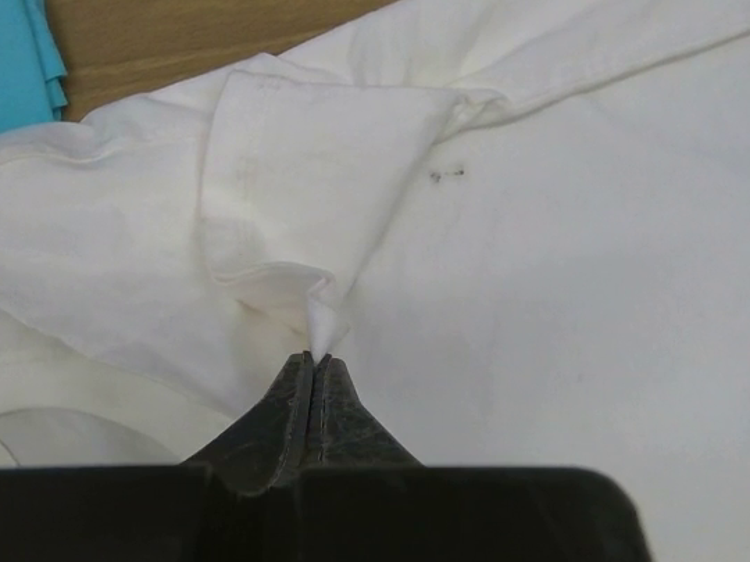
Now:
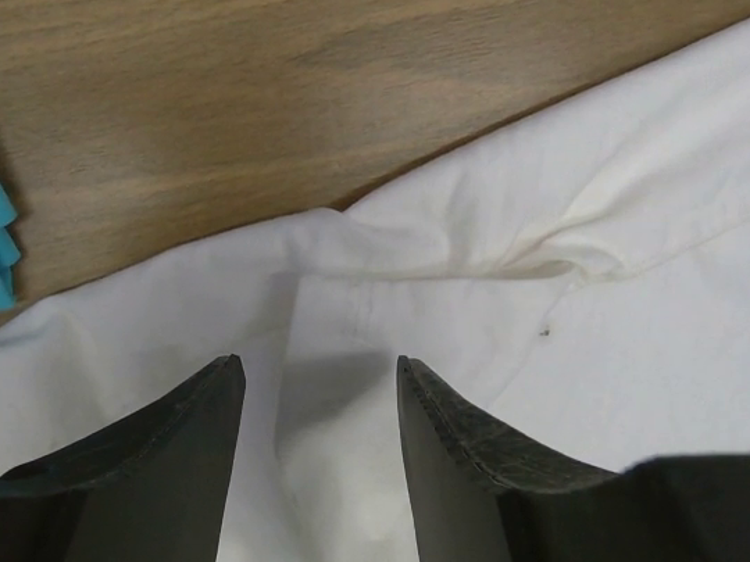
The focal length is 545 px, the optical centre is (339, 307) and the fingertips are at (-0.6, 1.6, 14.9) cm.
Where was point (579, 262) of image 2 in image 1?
[466, 93]
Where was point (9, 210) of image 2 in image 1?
[62, 67]
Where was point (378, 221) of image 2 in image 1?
[299, 61]
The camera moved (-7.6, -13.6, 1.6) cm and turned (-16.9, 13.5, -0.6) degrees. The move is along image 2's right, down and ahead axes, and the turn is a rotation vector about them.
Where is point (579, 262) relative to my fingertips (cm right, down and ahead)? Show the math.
Match in image 1: (466, 93)
Lens distortion: small
Corrected for the turn = (466, 93) rotated by (16.9, -13.5, 0.6) degrees = (349, -113)
Parallax in y = -113 − 262 = -375 px
Pixels from centre = -113 − 307 = -420 px
Depth = (focal length × move down − pixels from centre × move ahead) / parallax = (545 × (-13.6) − (-420) × 1.6) / (-375) = (-7412 − (-672)) / (-375) = -6740 / (-375) = 18.0 cm
Right of the camera = (x − centre x) × depth / focal length = (579 − 339) × 18.0 / 545 = 7.9 cm
Down from the camera = (y − centre y) × depth / focal length = (262 − 307) × 18.0 / 545 = -1.5 cm
From the fingertips = (right, down, depth) − fingertips = (7.9, -1.5, 18.0) − (-0.6, 1.6, 14.9) = (8.5, -3.1, 3.1) cm
Between the fingers? no
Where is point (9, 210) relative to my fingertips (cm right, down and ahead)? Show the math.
Match in image 1: (62, 67)
Lens distortion: small
Corrected for the turn = (62, 67) rotated by (16.9, -13.5, 0.6) degrees = (-220, -248)
Parallax in y = -248 − 210 = -458 px
Pixels from centre = -248 − 307 = -555 px
Depth = (focal length × move down − pixels from centre × move ahead) / parallax = (545 × (-13.6) − (-555) × 1.6) / (-458) = (-7412 − (-888)) / (-458) = -6524 / (-458) = 14.2 cm
Right of the camera = (x − centre x) × depth / focal length = (9 − 339) × 14.2 / 545 = -8.6 cm
Down from the camera = (y − centre y) × depth / focal length = (210 − 307) × 14.2 / 545 = -2.5 cm
From the fingertips = (right, down, depth) − fingertips = (-8.6, -2.5, 14.2) − (-0.6, 1.6, 14.9) = (-8.0, -4.1, -0.7) cm
Between the fingers? no
